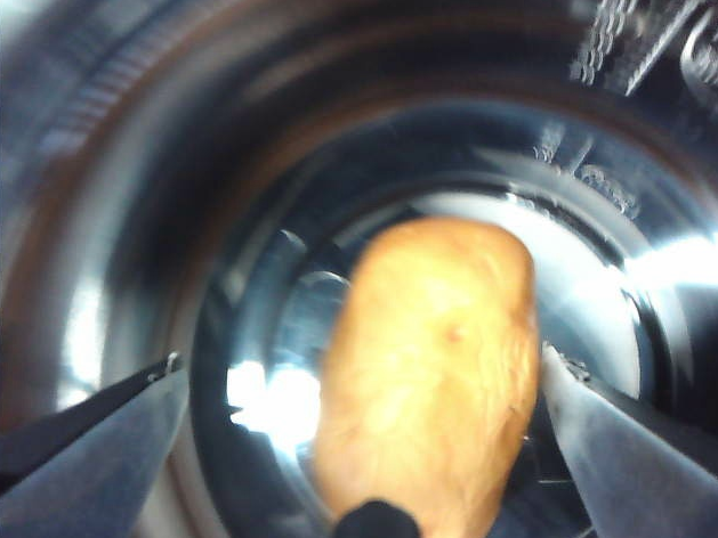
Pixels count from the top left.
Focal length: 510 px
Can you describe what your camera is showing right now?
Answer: My gripper is reaching into a shiny metal container, with an elongated, potato-like object between its fingers.
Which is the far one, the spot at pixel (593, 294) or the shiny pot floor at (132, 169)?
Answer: The spot at pixel (593, 294).
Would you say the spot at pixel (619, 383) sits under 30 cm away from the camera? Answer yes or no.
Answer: Yes.
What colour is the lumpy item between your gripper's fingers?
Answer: Brownish orange
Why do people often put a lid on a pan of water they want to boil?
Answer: A lid traps heat, so the water boils sooner.
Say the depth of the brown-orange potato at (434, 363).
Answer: 11.1 cm.
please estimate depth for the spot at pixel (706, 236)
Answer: 15.4 cm.
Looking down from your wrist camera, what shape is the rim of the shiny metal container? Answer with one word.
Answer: Round
